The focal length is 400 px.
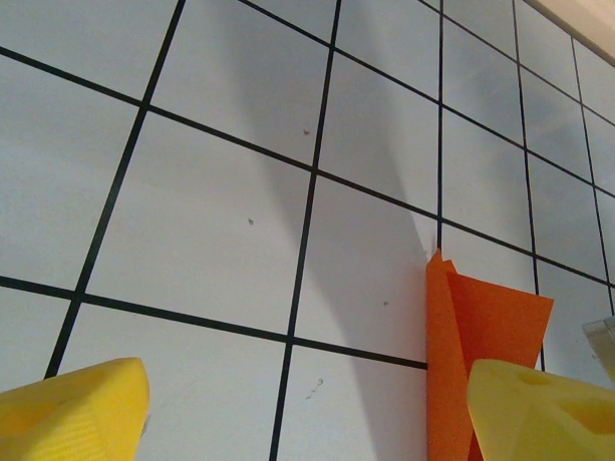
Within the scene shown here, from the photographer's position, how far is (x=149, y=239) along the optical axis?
0.604 ft

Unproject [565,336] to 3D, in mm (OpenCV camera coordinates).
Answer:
(199, 82, 305)

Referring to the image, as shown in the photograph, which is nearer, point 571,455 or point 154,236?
point 571,455

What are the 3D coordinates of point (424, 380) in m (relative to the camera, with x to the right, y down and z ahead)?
(0.069, 0.089, 0.234)

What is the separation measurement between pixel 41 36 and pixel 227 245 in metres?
0.134

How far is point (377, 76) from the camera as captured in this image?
29.0 cm

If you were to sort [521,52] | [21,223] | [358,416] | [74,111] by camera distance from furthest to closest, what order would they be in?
[521,52] → [358,416] → [74,111] → [21,223]

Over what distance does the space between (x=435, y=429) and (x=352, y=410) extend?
0.172 feet

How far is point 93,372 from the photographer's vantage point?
0.081 meters

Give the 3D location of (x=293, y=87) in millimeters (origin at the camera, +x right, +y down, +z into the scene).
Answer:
(-9, -90, 250)

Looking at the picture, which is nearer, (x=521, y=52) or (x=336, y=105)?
(x=336, y=105)

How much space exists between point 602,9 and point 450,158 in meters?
0.352

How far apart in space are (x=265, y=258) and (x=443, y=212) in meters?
0.141

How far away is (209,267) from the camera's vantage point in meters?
0.193

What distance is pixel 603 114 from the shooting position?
445 millimetres

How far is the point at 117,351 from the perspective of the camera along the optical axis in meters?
0.165

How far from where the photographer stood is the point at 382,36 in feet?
1.002

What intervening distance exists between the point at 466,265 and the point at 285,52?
188 millimetres

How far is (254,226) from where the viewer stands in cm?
21.1

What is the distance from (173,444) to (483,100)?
0.341 m

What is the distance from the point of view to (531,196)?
33.6 cm

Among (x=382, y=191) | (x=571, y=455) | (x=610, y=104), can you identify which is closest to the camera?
(x=571, y=455)

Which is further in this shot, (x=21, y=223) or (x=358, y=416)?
(x=358, y=416)
